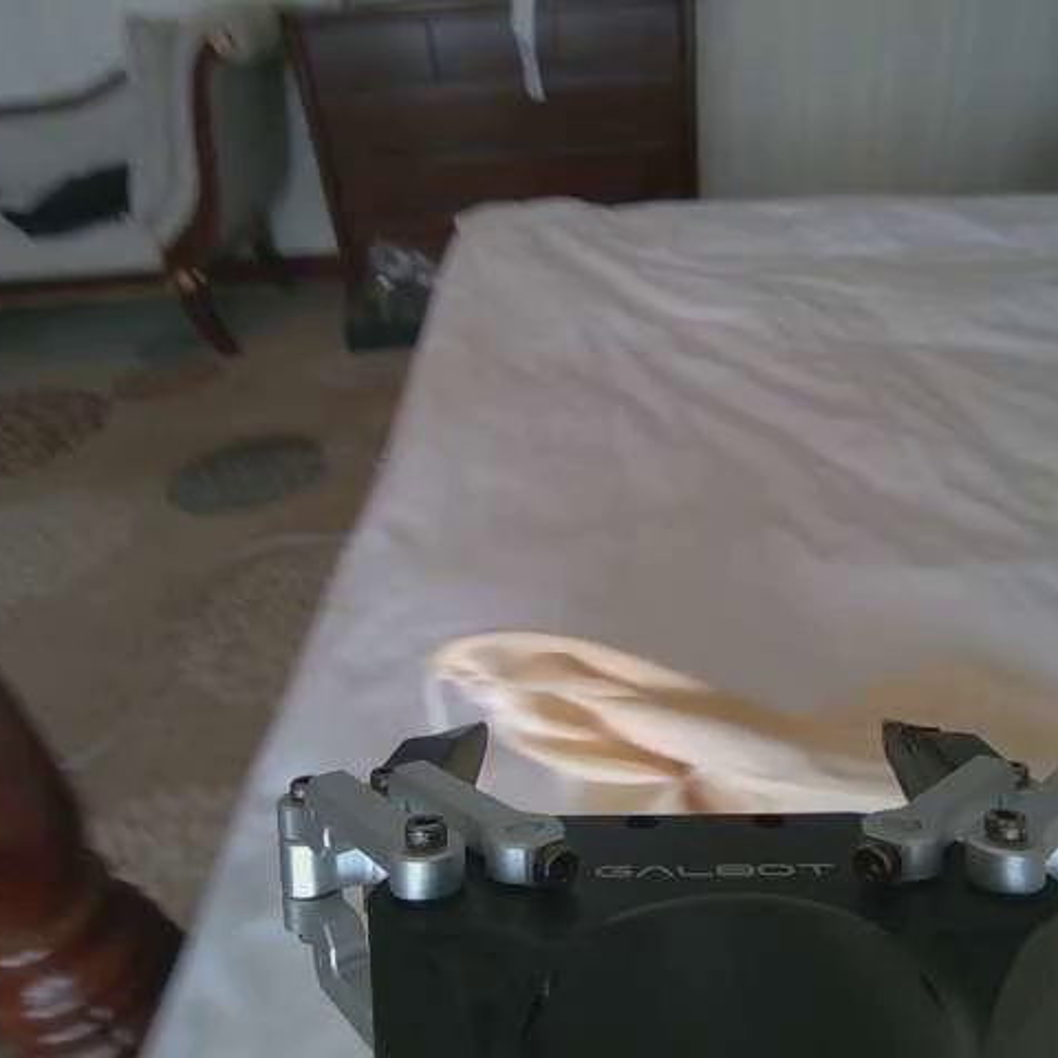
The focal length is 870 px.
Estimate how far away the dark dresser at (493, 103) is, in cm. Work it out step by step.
True span ≈ 115.4 cm
Opposite edges: (316, 148), (692, 53)
Span in the image = √((692 − 316)² + (148 − 53)²) = 388 px
Depth = focal length × true span ÷ span in the image = 870 × 115.4 ÷ 388 = 258.8 cm
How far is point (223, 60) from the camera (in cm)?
221.8
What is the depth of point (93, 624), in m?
1.57
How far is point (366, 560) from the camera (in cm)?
61.8
